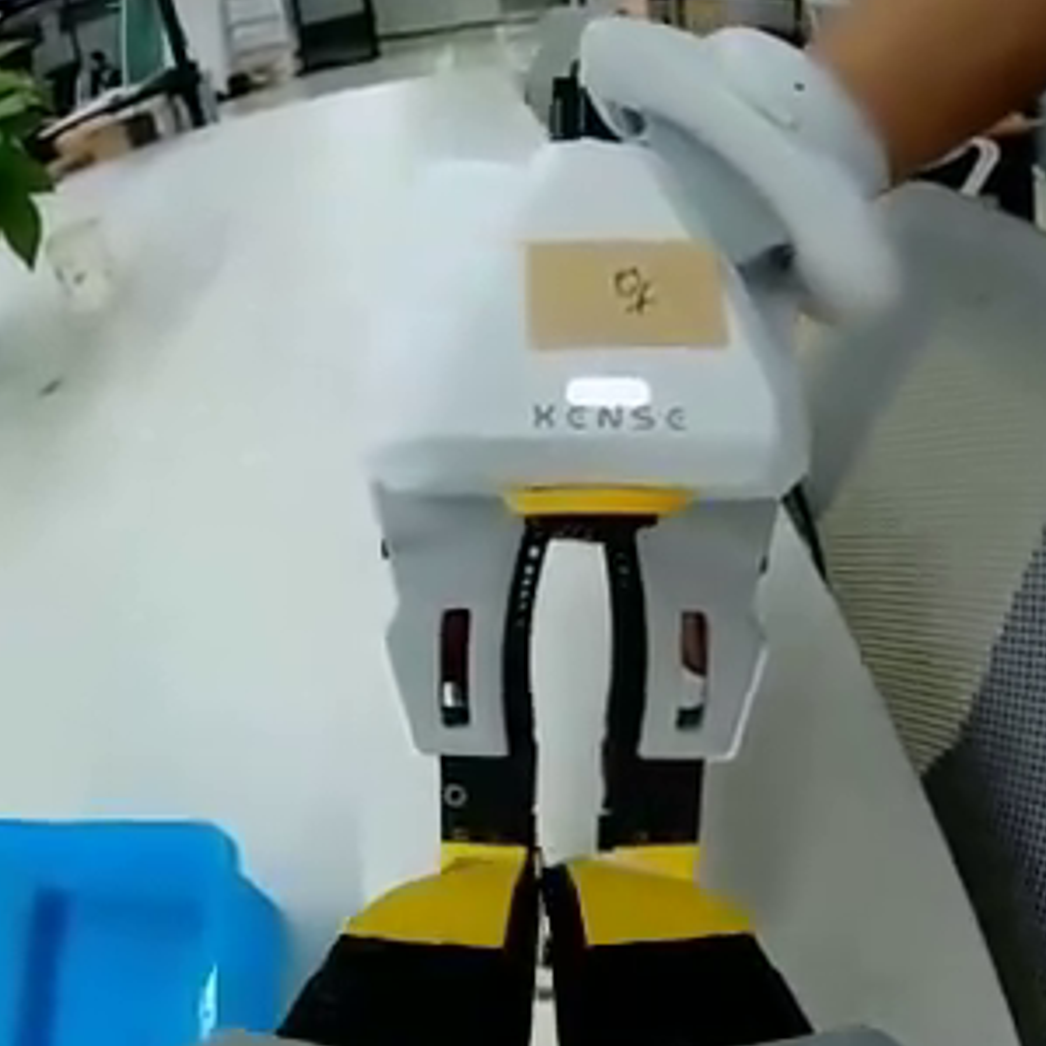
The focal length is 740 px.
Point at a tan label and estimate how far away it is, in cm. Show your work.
Location: (599, 295)
Endpoints: (529, 293), (722, 293)
Apparent span = 722 − 529 = 193 px
Actual span ≈ 2.5 cm
Depth = focal length × actual span / apparent span = 740 × 2.5 / 193 = 9.6 cm
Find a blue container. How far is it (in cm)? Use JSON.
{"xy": [85, 946], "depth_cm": 19.6}
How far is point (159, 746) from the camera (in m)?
0.26
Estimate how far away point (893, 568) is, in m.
0.31
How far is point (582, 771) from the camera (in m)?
0.25
